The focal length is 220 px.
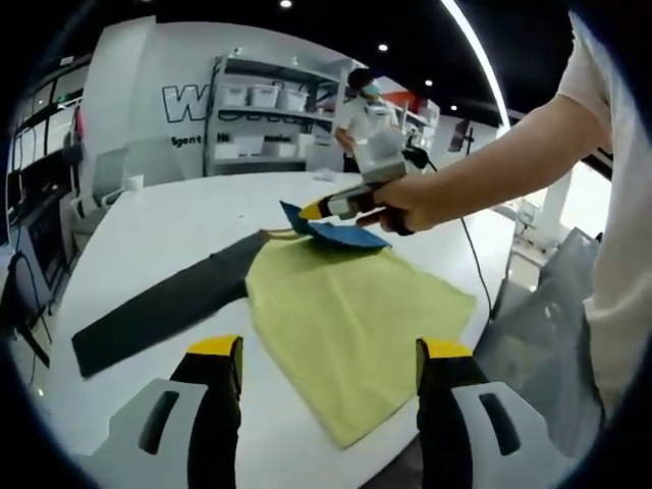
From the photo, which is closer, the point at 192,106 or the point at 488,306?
the point at 488,306

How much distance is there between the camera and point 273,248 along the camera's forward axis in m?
0.43

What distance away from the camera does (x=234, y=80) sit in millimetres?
1870

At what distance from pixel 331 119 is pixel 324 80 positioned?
62.4 cm

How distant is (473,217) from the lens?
1034mm

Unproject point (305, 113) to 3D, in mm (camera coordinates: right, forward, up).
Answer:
(-284, 2121, 1480)

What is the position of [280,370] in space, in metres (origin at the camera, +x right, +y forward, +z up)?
(-0.055, 0.205, -0.139)

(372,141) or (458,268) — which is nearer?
(372,141)

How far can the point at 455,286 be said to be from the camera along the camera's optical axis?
401mm

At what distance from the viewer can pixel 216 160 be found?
1798 mm

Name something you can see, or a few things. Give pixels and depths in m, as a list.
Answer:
- template (163, 306): 0.236 m
- garment stand shelves (260, 122): 2.408 m
- white table (153, 229): 0.414 m

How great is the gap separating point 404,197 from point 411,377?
228 mm

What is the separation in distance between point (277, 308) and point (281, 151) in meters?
2.40

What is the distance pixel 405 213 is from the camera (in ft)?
0.93

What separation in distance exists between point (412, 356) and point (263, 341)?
0.19 m

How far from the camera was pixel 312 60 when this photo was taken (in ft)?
7.53

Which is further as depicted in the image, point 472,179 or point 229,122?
point 229,122

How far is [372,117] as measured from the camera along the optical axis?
1421 mm
